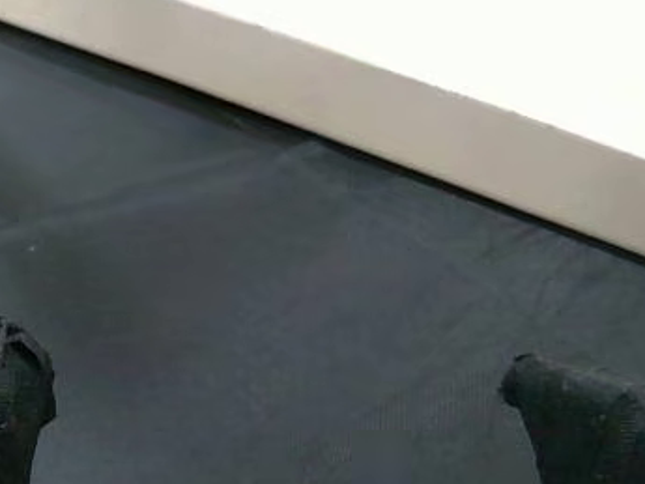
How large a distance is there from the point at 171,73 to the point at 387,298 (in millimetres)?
147

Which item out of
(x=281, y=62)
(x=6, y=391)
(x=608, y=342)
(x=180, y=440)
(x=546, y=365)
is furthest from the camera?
(x=281, y=62)

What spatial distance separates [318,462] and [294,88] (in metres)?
0.172

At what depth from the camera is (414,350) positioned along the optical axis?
214 millimetres

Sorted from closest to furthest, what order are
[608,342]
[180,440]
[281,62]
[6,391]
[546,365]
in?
[6,391]
[546,365]
[180,440]
[608,342]
[281,62]

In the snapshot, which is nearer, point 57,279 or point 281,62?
point 57,279

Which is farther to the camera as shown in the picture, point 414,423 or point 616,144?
point 616,144

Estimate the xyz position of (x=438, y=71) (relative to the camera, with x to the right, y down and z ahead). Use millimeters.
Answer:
(42, -63, 293)

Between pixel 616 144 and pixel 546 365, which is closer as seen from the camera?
pixel 546 365

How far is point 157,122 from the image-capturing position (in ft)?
0.954

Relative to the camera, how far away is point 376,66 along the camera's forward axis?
294 mm

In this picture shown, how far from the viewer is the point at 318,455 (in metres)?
0.176

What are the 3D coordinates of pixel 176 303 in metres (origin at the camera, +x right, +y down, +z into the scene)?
(-0.041, 0.017, 0.208)

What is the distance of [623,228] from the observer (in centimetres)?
28.4

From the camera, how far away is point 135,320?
0.199m

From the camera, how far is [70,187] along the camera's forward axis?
9.56 inches

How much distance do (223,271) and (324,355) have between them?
1.66 inches

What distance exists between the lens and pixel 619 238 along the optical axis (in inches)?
11.21

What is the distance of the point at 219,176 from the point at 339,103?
6.3 cm

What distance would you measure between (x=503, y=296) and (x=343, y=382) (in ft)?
0.237

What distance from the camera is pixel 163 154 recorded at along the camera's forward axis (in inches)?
10.71

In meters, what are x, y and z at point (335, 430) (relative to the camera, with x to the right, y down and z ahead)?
(0.003, 0.046, 0.183)
